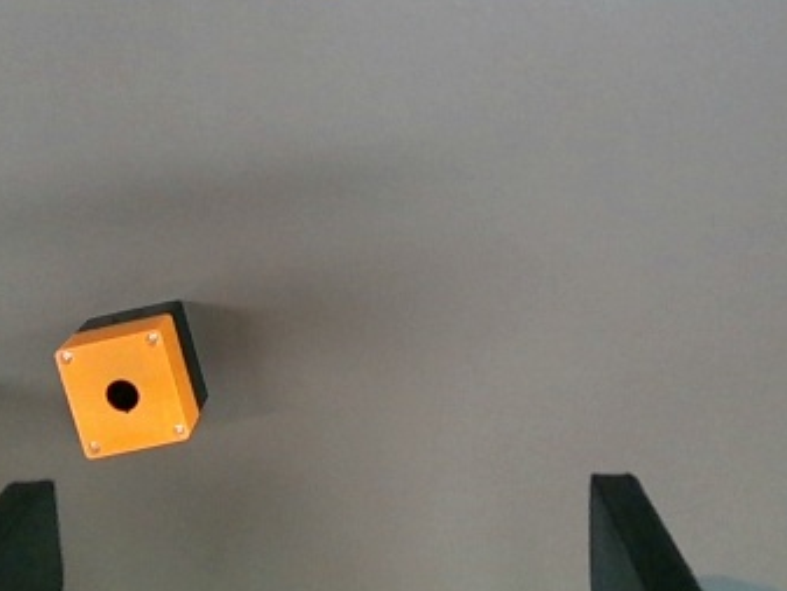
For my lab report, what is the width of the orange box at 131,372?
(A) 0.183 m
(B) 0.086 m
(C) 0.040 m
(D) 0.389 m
(B)
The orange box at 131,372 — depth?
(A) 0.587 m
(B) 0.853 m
(A)
